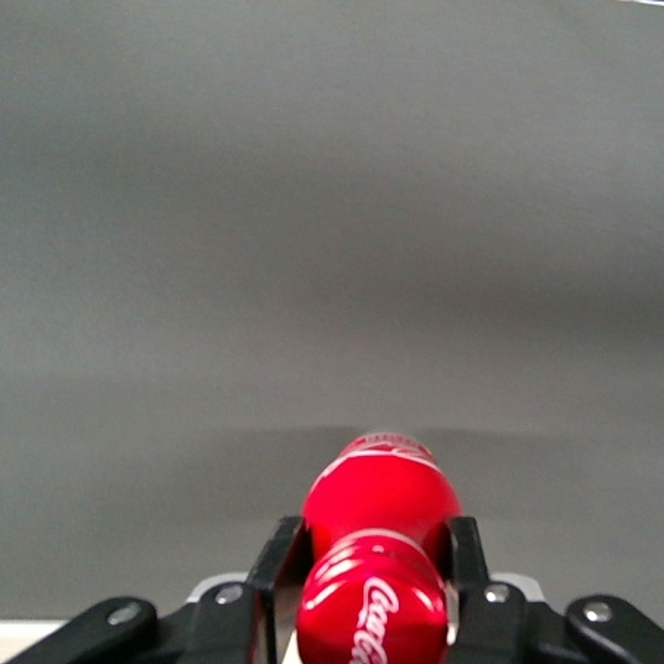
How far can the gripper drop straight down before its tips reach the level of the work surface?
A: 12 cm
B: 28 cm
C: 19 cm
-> C: 19 cm
